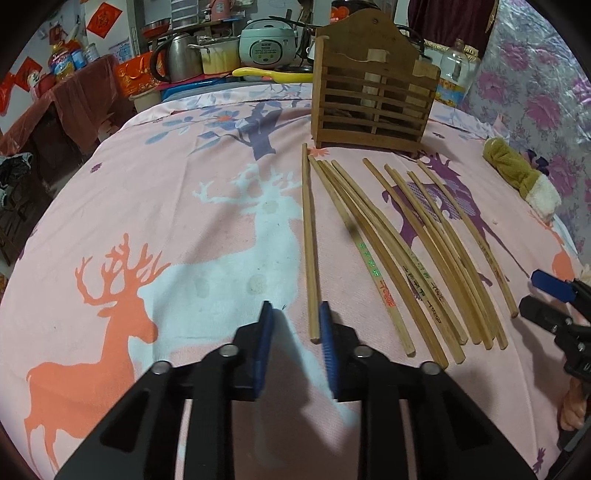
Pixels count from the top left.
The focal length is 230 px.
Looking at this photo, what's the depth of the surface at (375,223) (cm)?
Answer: 17.5 cm
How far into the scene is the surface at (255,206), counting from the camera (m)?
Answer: 0.180 m
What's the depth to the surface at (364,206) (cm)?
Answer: 18.5 cm
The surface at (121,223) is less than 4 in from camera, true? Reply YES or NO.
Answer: NO
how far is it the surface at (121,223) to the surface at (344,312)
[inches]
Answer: 8.0 in
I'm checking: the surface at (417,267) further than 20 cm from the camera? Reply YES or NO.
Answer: NO
